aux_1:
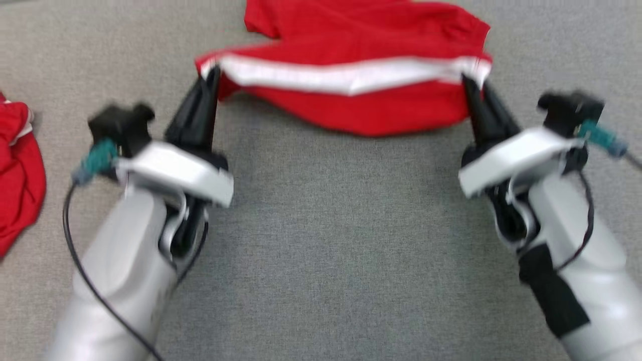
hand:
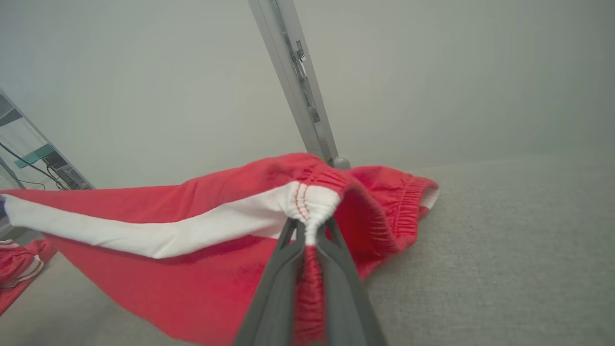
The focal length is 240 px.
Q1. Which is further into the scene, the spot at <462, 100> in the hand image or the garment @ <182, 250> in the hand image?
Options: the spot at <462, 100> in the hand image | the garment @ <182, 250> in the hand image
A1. the spot at <462, 100> in the hand image

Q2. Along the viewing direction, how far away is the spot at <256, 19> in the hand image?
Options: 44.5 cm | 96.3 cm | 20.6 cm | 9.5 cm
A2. 44.5 cm

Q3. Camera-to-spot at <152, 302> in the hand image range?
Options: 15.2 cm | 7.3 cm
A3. 15.2 cm

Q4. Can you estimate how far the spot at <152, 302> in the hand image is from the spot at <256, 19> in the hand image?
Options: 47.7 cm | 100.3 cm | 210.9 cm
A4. 47.7 cm

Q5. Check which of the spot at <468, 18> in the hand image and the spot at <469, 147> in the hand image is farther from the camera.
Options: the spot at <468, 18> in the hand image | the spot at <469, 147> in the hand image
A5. the spot at <469, 147> in the hand image

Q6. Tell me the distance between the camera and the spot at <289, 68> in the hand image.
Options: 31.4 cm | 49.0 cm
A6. 49.0 cm

